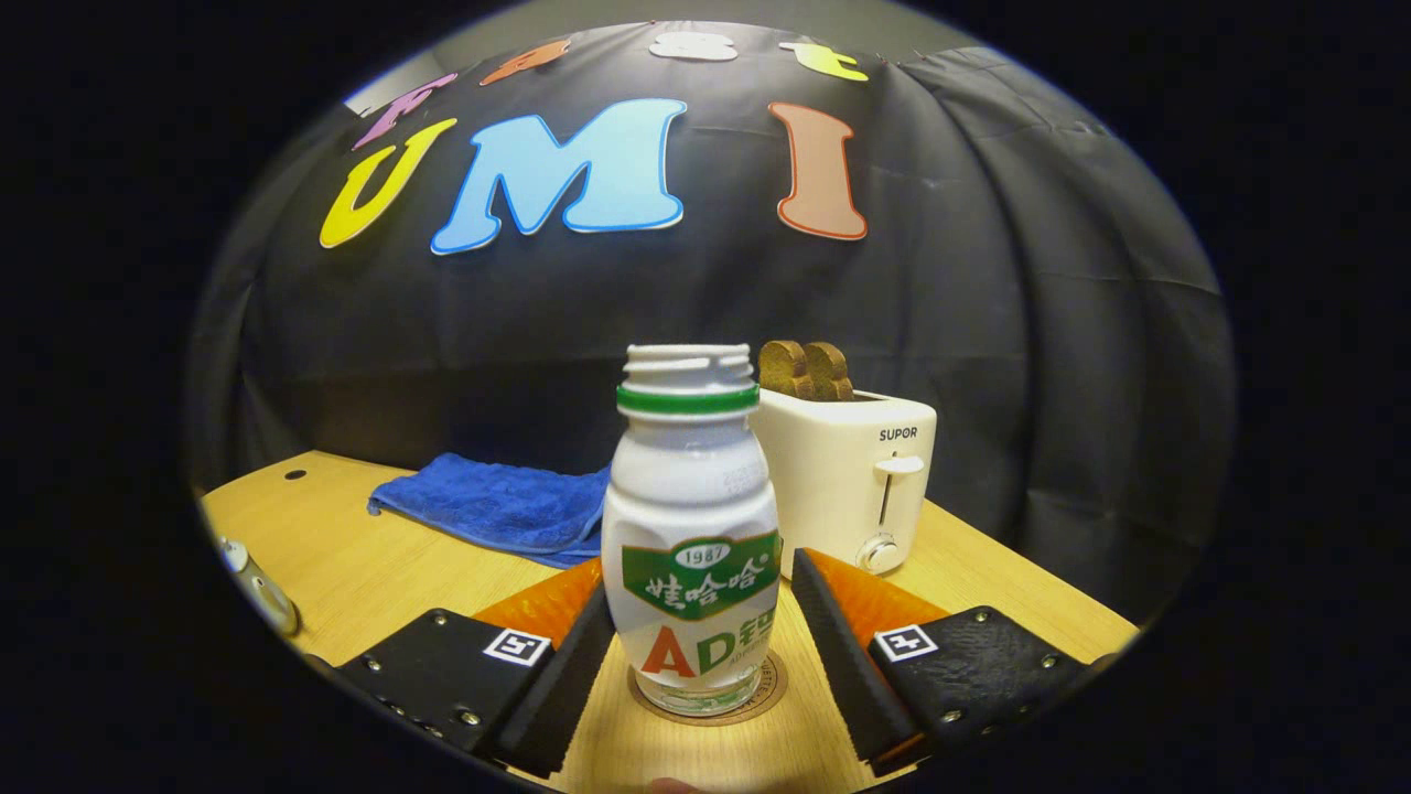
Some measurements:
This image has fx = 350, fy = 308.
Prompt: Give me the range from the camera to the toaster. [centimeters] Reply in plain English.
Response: Depth: 20.5 centimeters.

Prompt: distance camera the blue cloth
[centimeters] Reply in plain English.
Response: It's about 31.0 centimeters away.

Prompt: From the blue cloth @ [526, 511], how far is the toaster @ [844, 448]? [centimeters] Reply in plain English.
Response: The distance is about 30.3 centimeters.

